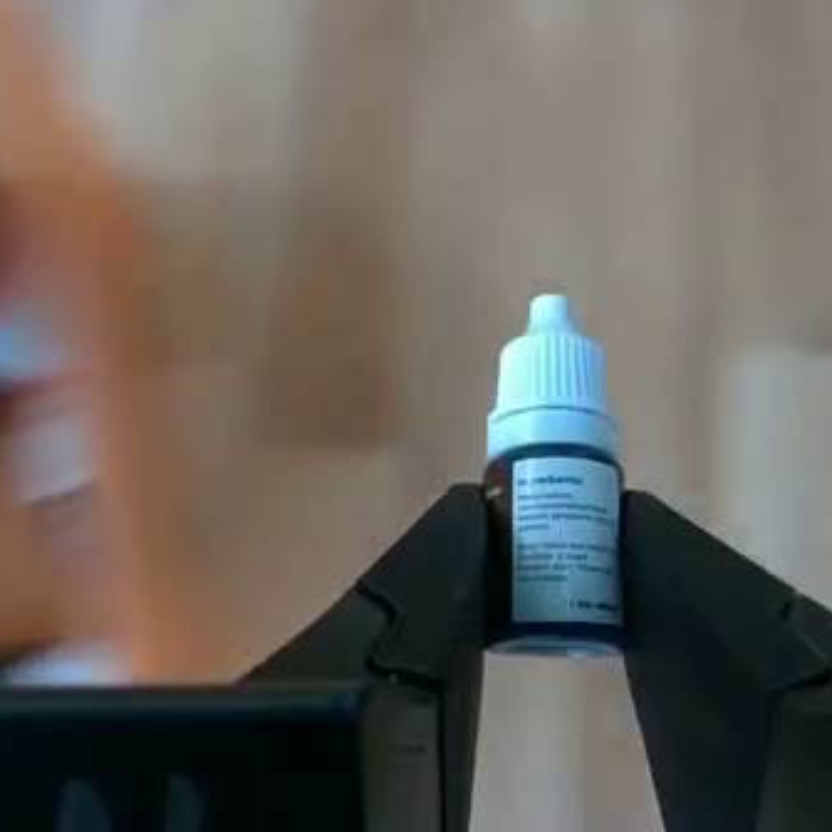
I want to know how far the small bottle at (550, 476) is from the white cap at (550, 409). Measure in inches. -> 0.4 inches
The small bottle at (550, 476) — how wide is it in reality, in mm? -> 16 millimetres
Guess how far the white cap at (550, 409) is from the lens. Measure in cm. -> 10.0 centimetres
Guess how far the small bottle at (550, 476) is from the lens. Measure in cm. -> 9.6 centimetres
